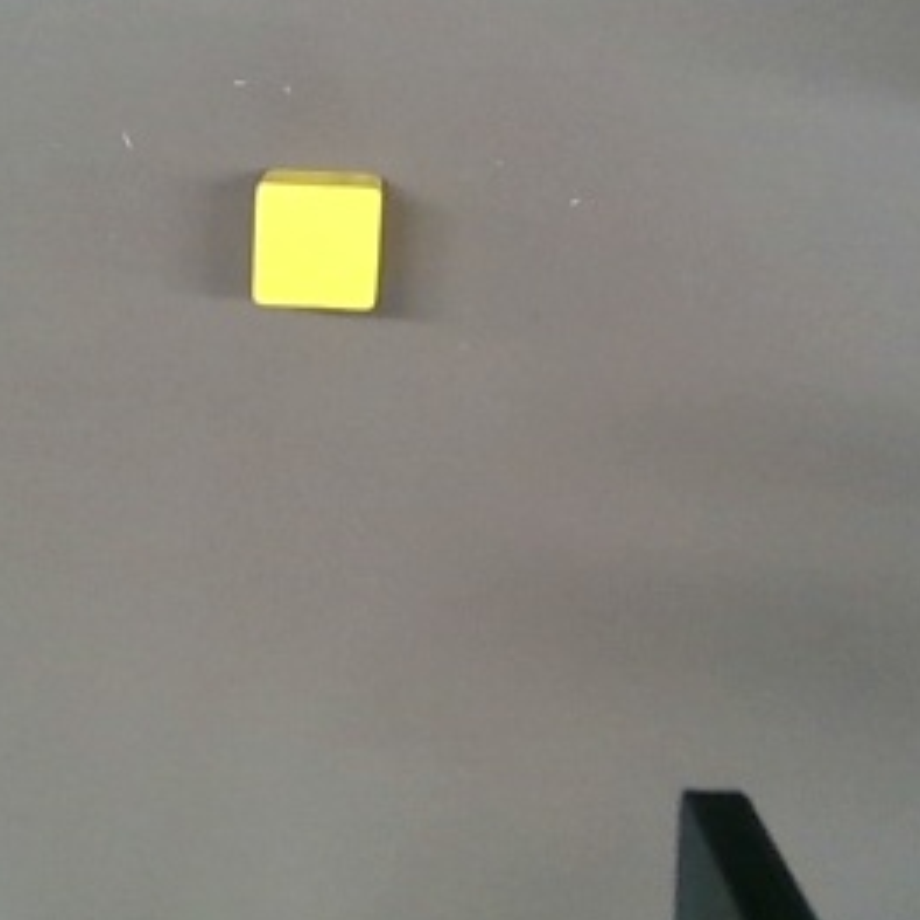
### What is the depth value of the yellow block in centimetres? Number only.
53.7

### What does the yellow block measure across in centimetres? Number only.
5.0

